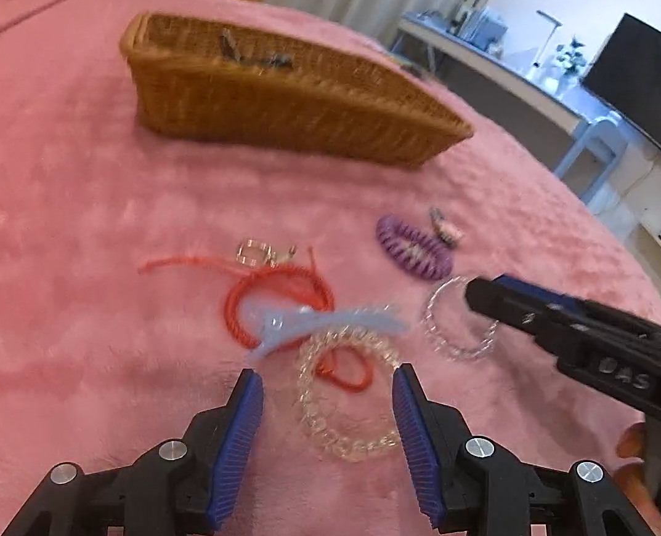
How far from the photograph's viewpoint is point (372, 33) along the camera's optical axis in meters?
2.01

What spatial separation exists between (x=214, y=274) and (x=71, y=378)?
7.4cm

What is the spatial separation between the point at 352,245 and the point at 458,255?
8.8 centimetres

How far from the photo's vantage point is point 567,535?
51 mm

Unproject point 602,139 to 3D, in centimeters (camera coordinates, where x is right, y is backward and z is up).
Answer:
(115.2, -123.7, 56.0)

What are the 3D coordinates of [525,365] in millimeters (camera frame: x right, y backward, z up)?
(111, -191, -55)

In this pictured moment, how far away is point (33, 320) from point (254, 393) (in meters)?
0.09

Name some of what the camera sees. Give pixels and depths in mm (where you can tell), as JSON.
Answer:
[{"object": "clear bead bracelet", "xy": [324, 431]}, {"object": "light blue hair clip", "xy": [324, 323], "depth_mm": 143}, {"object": "red cord bracelet", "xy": [283, 288]}]

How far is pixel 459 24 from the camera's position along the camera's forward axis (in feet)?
6.54

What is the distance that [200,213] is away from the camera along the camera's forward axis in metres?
0.18

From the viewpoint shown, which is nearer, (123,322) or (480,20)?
(123,322)

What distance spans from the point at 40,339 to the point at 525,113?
211.6cm

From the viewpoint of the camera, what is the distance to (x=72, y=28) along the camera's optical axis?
1.182 ft

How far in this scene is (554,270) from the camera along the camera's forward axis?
314mm

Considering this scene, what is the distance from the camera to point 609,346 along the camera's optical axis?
0.11 metres

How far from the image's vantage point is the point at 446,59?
7.232 feet

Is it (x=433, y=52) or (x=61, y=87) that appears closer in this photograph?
(x=61, y=87)

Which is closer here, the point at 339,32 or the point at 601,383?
the point at 601,383
